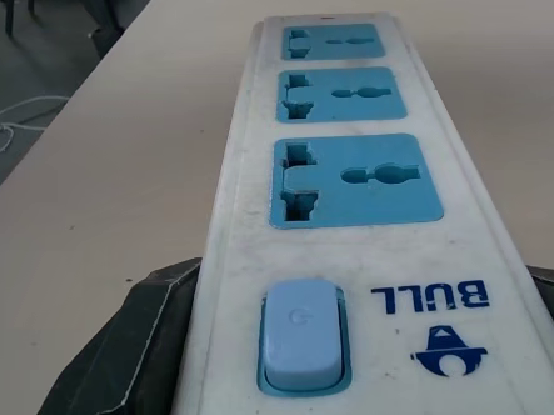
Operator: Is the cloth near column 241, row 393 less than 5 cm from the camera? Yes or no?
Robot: I don't see any cloth in this image.
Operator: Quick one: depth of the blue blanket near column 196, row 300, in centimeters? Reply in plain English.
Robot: I'd need a view that shows the blue blanket, and this one doesn't.
